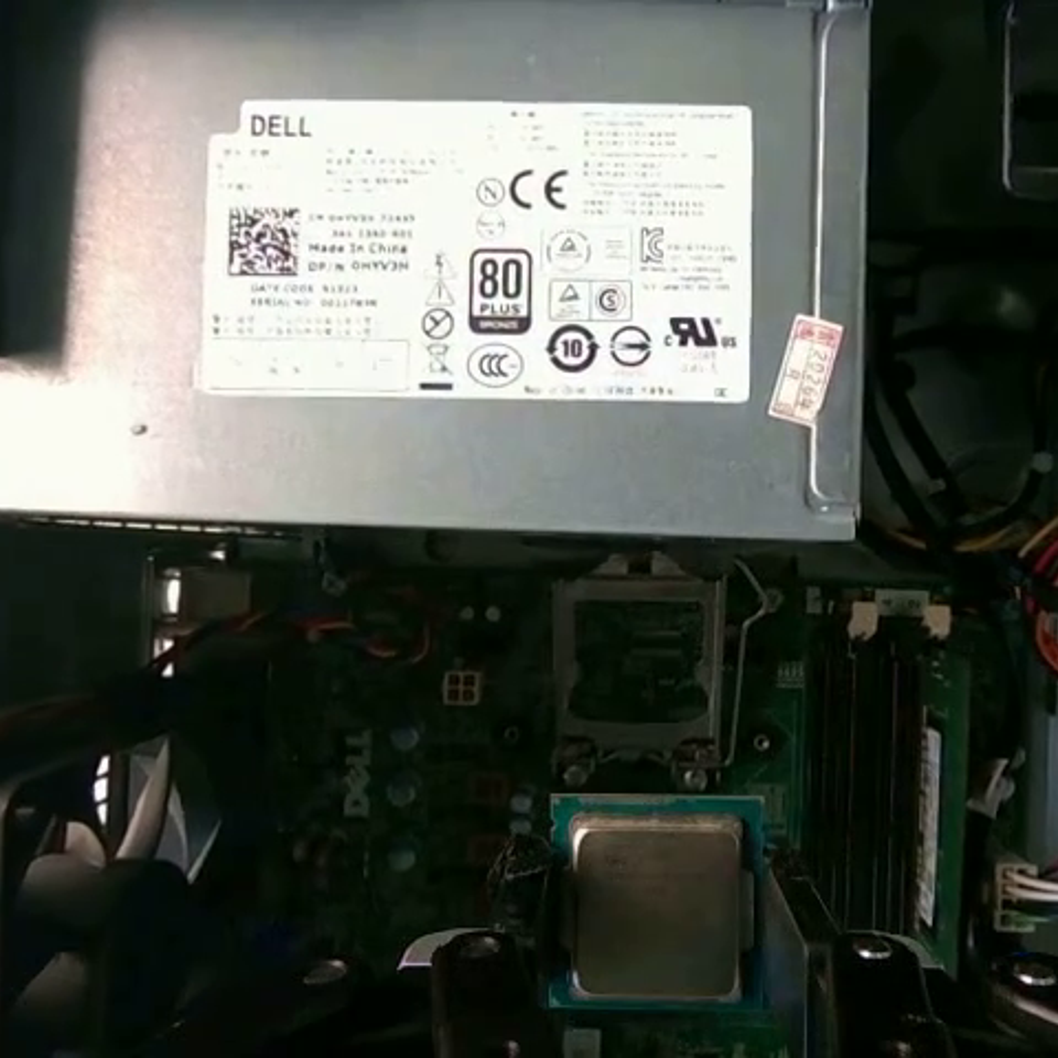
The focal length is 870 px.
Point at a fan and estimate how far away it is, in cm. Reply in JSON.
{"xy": [58, 929], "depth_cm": 15.2}
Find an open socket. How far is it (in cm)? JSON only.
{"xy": [642, 657], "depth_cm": 26.2}
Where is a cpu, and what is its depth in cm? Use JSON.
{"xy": [657, 900], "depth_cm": 14.9}
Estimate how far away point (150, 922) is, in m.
0.167
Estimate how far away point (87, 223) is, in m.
0.124
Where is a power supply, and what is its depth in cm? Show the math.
Location: (413, 289)
Opposite edges: (3, 253), (861, 272)
Span in pixels = √((861 − 3)² + (272 − 253)²) = 858 px
Physical span ≈ 12.2 cm
Distance = focal length × physical span / span in pixels = 870 × 12.2 / 858 = 12.4 cm
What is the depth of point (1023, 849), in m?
0.269
